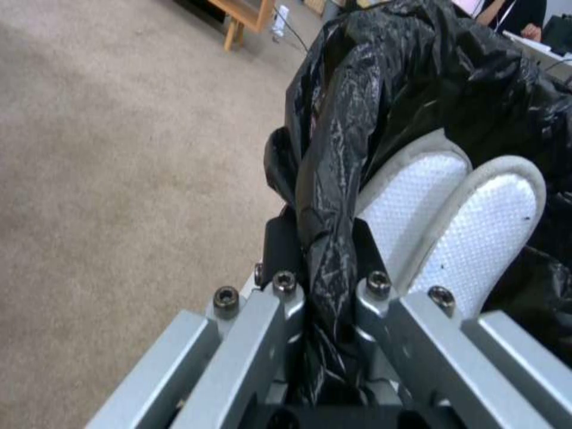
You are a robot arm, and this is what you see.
Input: What is the depth value of the point at (51, 19) in cm?
Output: Looks like 103.2 centimetres.
Input: Report the depth value at the folded liner at (334, 196). Give it in cm.
Output: Depth: 10.6 centimetres.
Input: Measure how far the point at (229, 126) and the folded liner at (334, 196) are from each other. Give it in cm.
Output: approx 109.5 centimetres
Input: depth of the point at (150, 65)
Give it in cm.
Output: Around 115.0 centimetres.
Input: How far away from the viewer does the point at (104, 215) sit in cm?
Output: About 65.9 centimetres from the camera.
